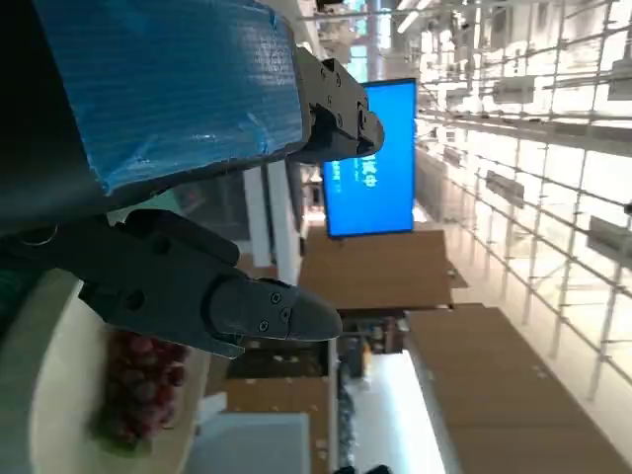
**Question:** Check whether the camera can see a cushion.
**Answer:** No.

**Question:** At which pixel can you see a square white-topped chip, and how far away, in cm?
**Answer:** This image doesn't seem to have a square white-topped chip in it.

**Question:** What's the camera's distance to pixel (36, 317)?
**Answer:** 23.3 cm from the camera.

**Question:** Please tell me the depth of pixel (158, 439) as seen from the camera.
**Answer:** It's 37.6 cm away.

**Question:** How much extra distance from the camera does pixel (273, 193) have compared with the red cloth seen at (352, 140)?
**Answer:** The camera can't see the red cloth from here.

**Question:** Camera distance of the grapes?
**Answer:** That's 33.6 cm.

